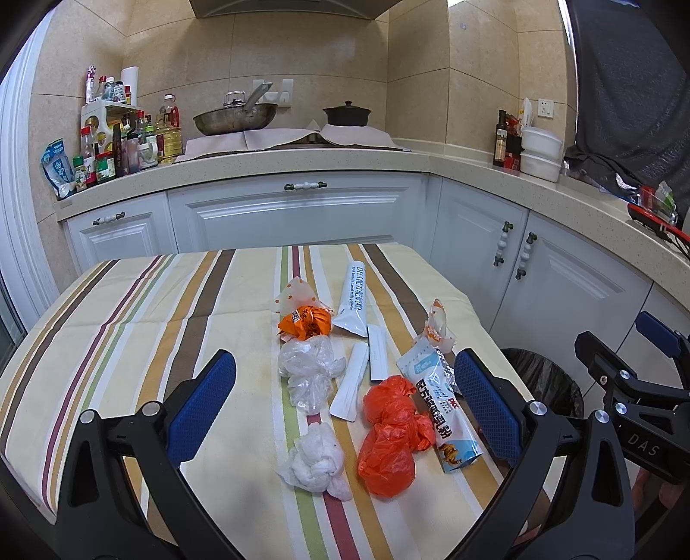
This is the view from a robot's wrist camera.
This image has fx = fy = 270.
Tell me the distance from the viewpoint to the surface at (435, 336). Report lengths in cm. Roughly 24.7 cm.
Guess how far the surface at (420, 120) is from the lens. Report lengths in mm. The camera is 947 mm from the surface at (420, 120).
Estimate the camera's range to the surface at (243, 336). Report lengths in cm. Its depth is about 29.3 cm.
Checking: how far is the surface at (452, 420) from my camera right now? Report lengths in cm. It's roughly 17.7 cm from the lens.
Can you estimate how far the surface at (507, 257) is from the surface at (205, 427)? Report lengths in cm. I get 68.9 cm.
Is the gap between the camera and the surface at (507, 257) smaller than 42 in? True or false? true
